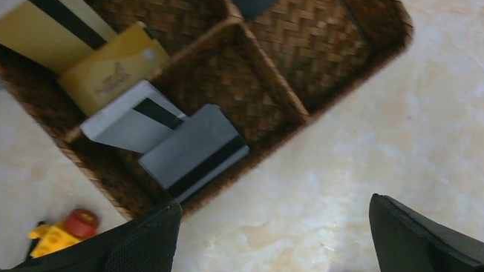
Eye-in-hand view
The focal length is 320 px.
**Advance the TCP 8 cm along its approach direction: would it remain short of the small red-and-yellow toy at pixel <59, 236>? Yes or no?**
no

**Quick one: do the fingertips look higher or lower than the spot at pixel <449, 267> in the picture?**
higher

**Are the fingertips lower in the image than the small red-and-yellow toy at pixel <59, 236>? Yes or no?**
no

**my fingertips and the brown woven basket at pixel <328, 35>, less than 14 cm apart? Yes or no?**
no

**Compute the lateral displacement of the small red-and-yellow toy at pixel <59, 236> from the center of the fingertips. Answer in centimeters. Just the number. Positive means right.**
-18.7

